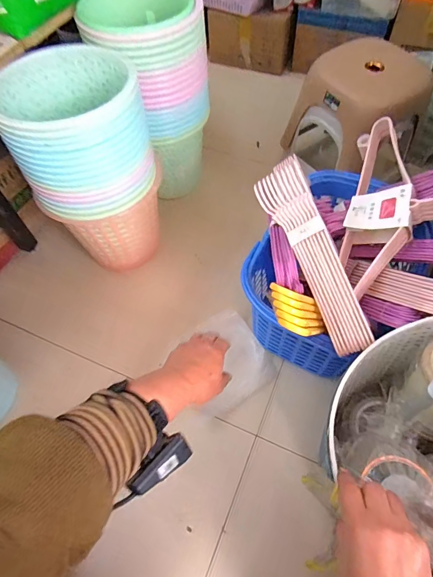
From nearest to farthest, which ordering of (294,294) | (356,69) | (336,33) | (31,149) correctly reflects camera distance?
(294,294) < (31,149) < (356,69) < (336,33)

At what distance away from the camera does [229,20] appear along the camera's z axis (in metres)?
1.34

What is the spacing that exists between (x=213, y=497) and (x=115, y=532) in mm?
186

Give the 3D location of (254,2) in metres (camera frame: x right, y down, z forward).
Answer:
(0.134, -1.016, 1.270)

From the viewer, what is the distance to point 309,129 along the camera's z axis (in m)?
1.14

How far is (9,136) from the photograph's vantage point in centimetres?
60.9

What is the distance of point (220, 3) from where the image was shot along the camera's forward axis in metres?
1.32

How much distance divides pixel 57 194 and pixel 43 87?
220 millimetres

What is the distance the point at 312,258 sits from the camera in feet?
1.87

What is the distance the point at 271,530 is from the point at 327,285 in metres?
0.47

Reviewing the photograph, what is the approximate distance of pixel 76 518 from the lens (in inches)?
10.75

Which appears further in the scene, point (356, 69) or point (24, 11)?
point (356, 69)

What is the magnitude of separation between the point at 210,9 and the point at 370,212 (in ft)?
3.88

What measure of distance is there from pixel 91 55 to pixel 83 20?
10.8 cm

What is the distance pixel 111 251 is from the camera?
87.5 cm

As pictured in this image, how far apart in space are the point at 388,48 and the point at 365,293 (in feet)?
2.12

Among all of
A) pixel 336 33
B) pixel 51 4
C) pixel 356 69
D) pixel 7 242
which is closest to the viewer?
pixel 51 4

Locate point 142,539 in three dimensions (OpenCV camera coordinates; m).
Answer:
(-0.135, 0.456, 0.679)

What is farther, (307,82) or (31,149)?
(307,82)

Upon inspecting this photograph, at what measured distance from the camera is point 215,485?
0.72 m

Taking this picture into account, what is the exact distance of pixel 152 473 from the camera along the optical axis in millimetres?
374

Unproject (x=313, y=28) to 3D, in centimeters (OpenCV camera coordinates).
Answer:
(34.7, -93.0, 127.7)

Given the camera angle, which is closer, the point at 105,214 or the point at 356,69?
the point at 105,214
